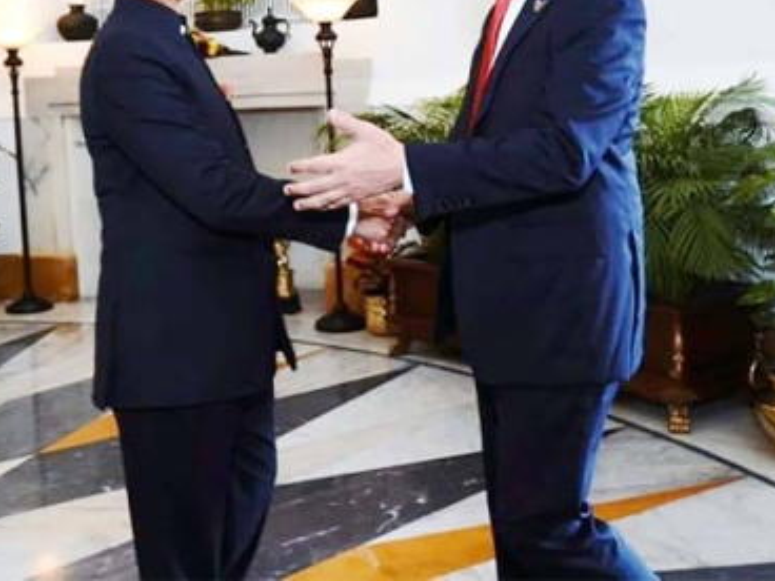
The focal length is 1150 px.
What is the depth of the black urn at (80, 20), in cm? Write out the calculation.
Edge pixels: (56, 22), (98, 22)
Physical span ≈ 23.2 cm
Span in the image = 98 - 56 = 42 px
Depth = focal length * physical span / span in the image = 1150 * 23.2 / 42 = 635.2 cm
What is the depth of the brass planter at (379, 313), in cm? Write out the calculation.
Edge pixels: (376, 294), (379, 336)
Physical span ≈ 18.9 cm
Span in the image = sqrt((379 - 376)^2 + (336 - 294)^2) = 42 px
Depth = focal length * physical span / span in the image = 1150 * 18.9 / 42 = 517.5 cm
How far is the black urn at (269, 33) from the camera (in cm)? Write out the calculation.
Edge pixels: (270, 7), (270, 53)
Physical span ≈ 23.4 cm
Span in the image = 53 - 7 = 46 px
Depth = focal length * physical span / span in the image = 1150 * 23.4 / 46 = 585.0 cm
